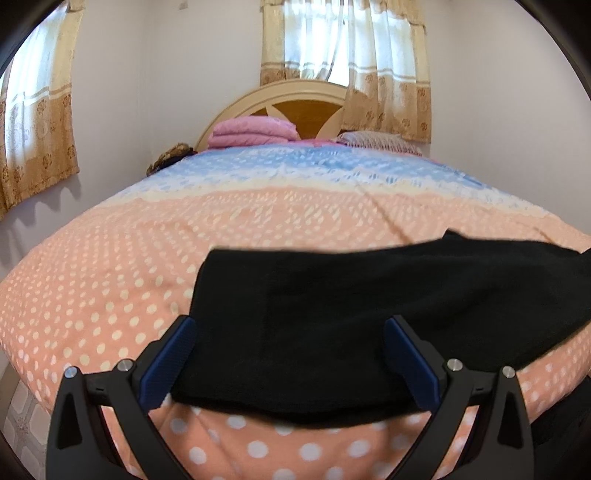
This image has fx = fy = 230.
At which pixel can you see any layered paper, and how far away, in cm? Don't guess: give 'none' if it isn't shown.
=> none
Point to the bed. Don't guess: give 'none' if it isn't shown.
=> [111, 281]
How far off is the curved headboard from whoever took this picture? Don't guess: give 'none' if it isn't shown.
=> about 150.7 centimeters
